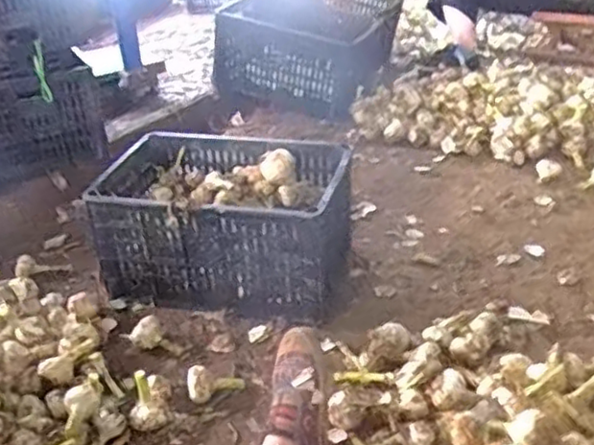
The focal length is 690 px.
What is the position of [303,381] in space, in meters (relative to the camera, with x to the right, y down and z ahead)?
(0.009, 0.209, 0.887)

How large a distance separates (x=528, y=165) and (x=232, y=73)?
0.965 m

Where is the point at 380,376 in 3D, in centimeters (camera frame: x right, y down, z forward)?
(13.3, 24.7, 108.4)

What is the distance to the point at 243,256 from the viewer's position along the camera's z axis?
1238 millimetres

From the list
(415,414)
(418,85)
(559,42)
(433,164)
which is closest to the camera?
(415,414)

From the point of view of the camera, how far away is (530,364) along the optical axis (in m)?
1.046

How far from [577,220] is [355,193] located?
0.504 m

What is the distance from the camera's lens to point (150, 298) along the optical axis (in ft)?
4.263

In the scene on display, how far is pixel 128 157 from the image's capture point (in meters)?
1.416

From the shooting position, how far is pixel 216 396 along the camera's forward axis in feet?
3.510

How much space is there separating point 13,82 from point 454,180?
3.502 feet

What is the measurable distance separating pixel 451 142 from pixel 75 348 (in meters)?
1.184

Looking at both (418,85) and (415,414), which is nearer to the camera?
(415,414)

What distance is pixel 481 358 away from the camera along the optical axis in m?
1.107

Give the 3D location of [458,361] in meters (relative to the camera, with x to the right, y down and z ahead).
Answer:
(0.261, 0.226, 1.111)

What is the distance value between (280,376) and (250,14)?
167.7 centimetres

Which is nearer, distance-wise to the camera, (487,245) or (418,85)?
(487,245)

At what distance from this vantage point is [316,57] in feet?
7.038

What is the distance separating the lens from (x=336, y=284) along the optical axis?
1.320m

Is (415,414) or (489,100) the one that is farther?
(489,100)

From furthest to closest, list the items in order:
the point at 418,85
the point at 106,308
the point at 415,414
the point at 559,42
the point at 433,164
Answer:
1. the point at 559,42
2. the point at 418,85
3. the point at 433,164
4. the point at 106,308
5. the point at 415,414

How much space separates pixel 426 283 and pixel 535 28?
1.762 m

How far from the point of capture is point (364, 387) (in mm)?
1088
